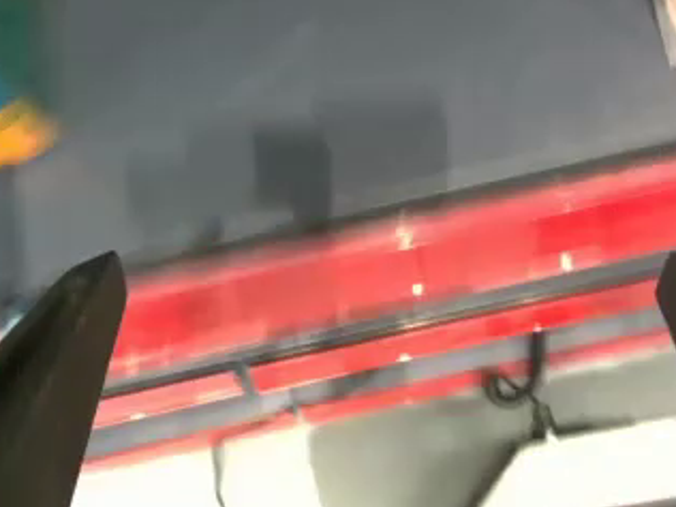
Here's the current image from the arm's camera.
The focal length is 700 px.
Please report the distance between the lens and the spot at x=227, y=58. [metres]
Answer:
0.251 m.
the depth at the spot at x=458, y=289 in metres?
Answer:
I'd say 0.261 m.
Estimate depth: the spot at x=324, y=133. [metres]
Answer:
Roughly 0.242 m from the viewpoint.
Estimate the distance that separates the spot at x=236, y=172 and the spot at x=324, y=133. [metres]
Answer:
Around 0.032 m, point to point.
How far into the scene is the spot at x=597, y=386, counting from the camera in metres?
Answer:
Maybe 1.108 m.
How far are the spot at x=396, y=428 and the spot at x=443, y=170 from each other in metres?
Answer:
About 0.933 m.
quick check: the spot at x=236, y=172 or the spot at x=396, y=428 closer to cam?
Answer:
Closer: the spot at x=236, y=172
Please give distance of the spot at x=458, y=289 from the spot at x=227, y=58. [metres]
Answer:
They're about 0.117 m apart.
